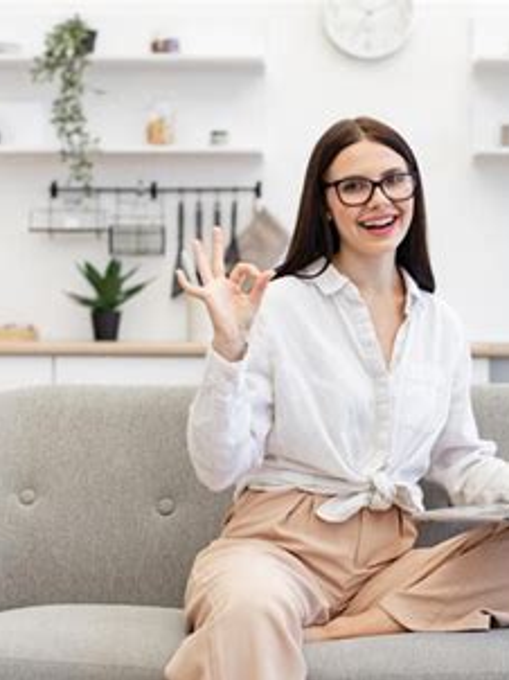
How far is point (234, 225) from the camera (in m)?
5.277
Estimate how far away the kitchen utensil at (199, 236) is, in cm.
529.7
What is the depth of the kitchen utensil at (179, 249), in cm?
530.1
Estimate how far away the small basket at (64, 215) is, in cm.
527.5
